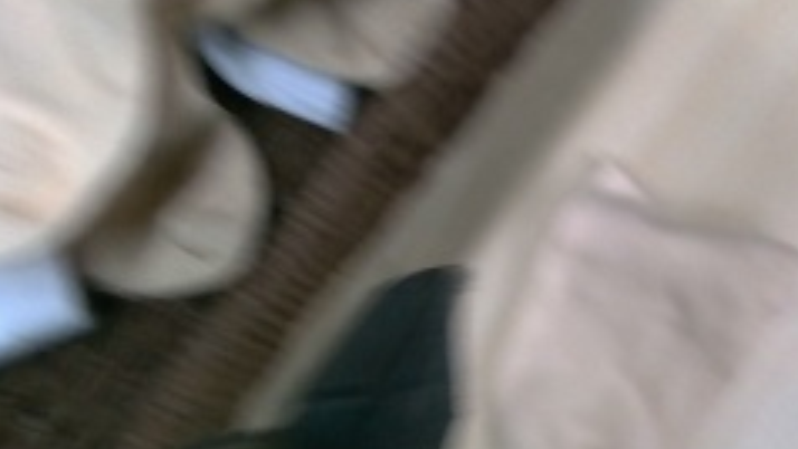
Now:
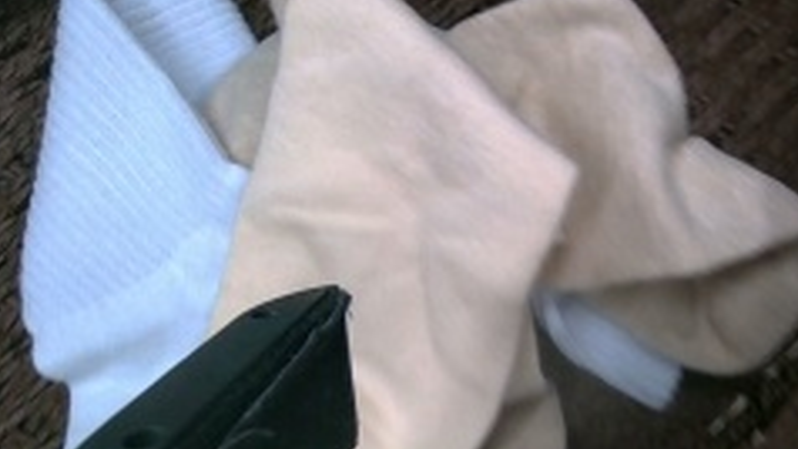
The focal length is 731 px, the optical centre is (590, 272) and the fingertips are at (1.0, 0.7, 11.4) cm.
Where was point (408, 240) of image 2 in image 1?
out of view
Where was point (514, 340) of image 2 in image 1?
[137, 38]
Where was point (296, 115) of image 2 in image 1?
out of view
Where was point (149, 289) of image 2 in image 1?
out of view
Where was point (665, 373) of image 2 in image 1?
[336, 93]
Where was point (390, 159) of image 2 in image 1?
out of view
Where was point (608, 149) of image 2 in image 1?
out of view
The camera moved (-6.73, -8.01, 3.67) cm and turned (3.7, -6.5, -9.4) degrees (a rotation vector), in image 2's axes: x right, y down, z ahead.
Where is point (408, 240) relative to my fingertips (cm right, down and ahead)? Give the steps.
Same point in image 1: out of view, so can't triangulate
Depth ≈ 17.3 cm
Right of the camera = (x - centre x) · depth / focal length = (408 - 590) · 17.3 / 731 = -4.3 cm
Down from the camera = (y - centre y) · depth / focal length = (240 - 272) · 17.3 / 731 = -0.8 cm
Offset = (right, down, depth) - fingertips = (-4.3, -0.8, 17.3) - (1.0, 0.7, 11.4) = (-5.3, -1.5, 5.9) cm
Between the fingers? no
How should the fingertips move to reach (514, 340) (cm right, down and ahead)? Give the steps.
Same point in image 1: (137, 38)
Lens distortion: small
Without the rotation = (137, 38) rotated by (-3.7, 6.5, 9.4) degrees = (288, 42)
Parallax in y = 42 - 340 = -298 px
Pixels from centre = 42 - 272 = -230 px
Depth = (focal length · move down - pixels from centre · move ahead) / parallax = (731 · (-8.01) - (-230) · 3.67) / (-298) = (-5855.31 - (-844.1)) / (-298) = -5011.21 / (-298) = 16.8 cm
Right of the camera = (x - centre x) · depth / focal length = (514 - 590) · 16.8 / 731 = -1.7 cm
Down from the camera = (y - centre y) · depth / focal length = (340 - 272) · 16.8 / 731 = 1.6 cm
Offset = (right, down, depth) - fingertips = (-1.7, 1.6, 16.8) - (1.0, 0.7, 11.4) = (-2.7, 0.9, 5.4) cm
Between the fingers? no
